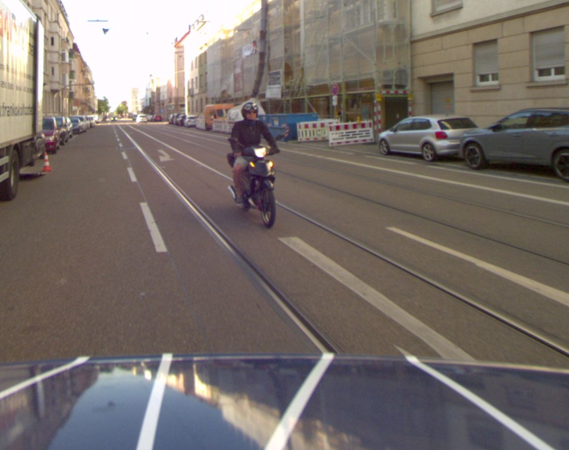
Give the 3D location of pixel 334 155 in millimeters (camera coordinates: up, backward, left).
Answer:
(2717, -19208, -1778)

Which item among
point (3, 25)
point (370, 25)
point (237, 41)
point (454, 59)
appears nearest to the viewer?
point (3, 25)

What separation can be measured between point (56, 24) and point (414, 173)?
44749 mm

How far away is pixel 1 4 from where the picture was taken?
21.0 ft

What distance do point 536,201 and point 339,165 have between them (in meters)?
6.02

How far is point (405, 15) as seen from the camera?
2233 cm

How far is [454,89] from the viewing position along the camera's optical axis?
844 inches

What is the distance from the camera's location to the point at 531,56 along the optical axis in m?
17.0

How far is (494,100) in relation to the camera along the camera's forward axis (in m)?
18.7

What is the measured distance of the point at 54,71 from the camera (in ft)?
148

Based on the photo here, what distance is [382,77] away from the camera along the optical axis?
2479cm

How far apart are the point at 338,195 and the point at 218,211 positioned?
2844mm

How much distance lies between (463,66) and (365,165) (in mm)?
7293

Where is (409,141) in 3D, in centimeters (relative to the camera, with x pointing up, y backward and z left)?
(285, -1707, -395)

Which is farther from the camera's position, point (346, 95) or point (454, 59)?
point (346, 95)

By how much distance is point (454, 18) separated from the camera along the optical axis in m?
19.8

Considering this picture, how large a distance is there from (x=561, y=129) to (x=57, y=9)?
54.2 meters

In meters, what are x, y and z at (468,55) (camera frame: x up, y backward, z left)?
(6.55, -19.42, -6.81)

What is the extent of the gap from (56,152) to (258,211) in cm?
1530

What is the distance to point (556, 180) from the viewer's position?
1297 centimetres

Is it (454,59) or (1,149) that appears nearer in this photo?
(1,149)

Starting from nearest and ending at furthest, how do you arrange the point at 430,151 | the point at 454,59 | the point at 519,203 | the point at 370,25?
1. the point at 519,203
2. the point at 430,151
3. the point at 454,59
4. the point at 370,25

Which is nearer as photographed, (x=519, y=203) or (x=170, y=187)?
(x=519, y=203)
